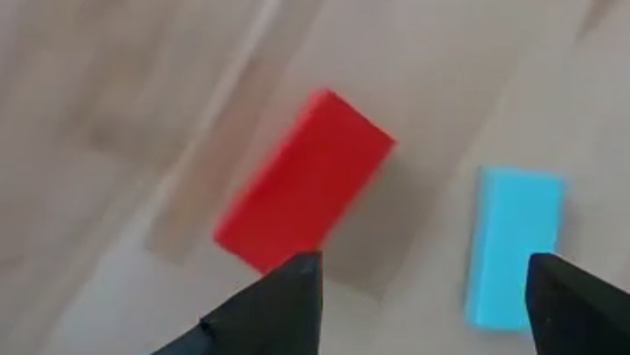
**To drag the teal block near 515,243 toward the centre of the photo, which way should it be pulled, left or right? Return JSON.**
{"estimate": "left"}

**Dragging a cursor across the photo from the right edge to the left edge, which would it pass first, the red block near 304,178 or the teal block near 515,243? Return JSON.**
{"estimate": "the teal block"}

